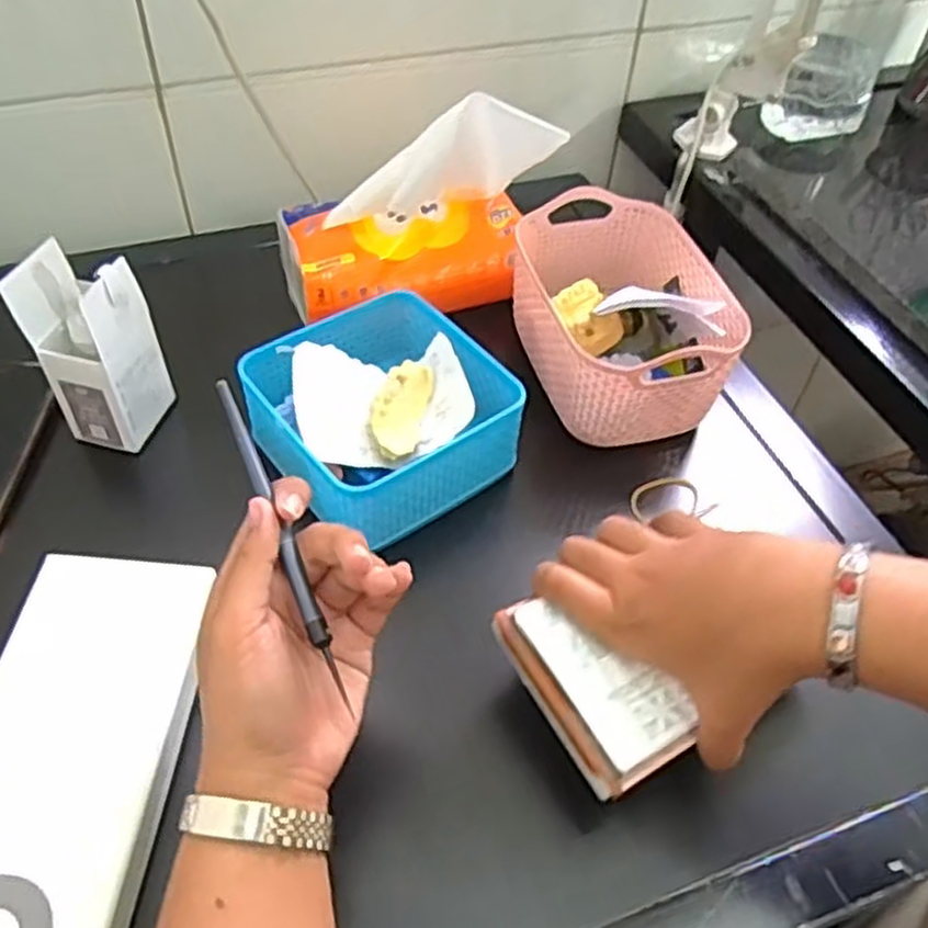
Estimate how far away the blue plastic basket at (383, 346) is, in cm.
50.6
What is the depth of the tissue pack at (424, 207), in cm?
58.0
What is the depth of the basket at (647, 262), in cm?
56.7
